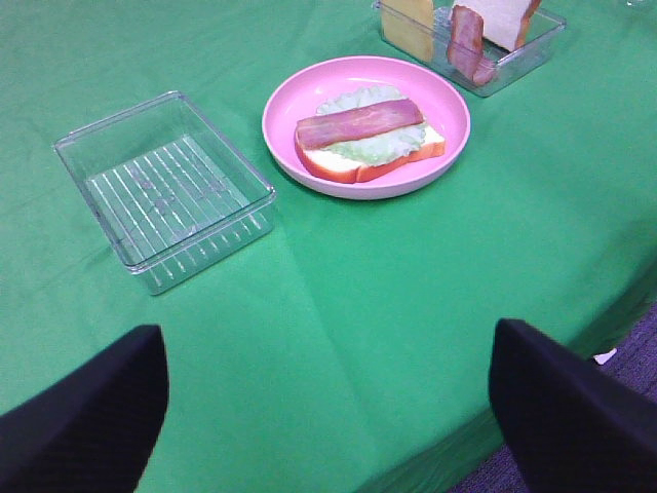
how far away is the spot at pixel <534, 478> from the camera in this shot Approx. 0.101 m.
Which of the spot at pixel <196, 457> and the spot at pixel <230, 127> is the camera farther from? The spot at pixel <230, 127>.
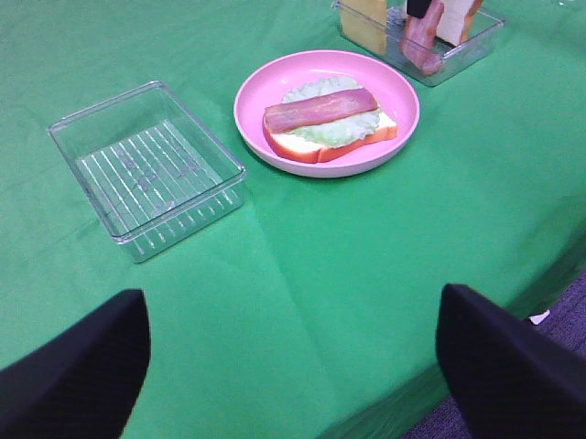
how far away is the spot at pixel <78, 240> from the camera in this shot Approx. 0.443 m.
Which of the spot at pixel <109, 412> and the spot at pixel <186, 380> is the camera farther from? The spot at pixel <186, 380>.
